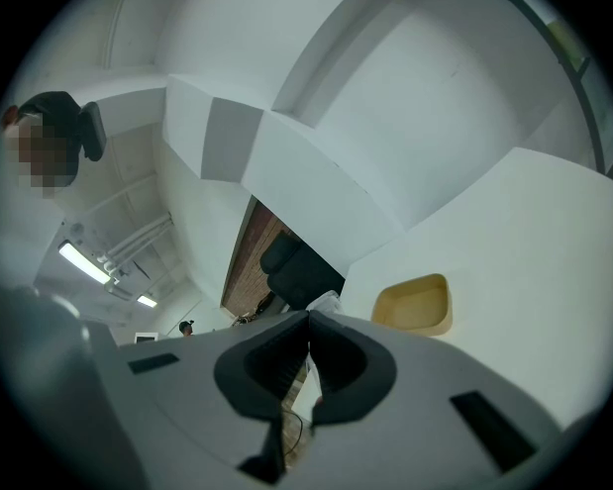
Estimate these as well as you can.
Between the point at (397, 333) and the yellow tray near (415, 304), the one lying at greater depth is the yellow tray near (415, 304).
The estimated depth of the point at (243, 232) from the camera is 122.7 cm.
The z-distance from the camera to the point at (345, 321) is 8.9 cm.
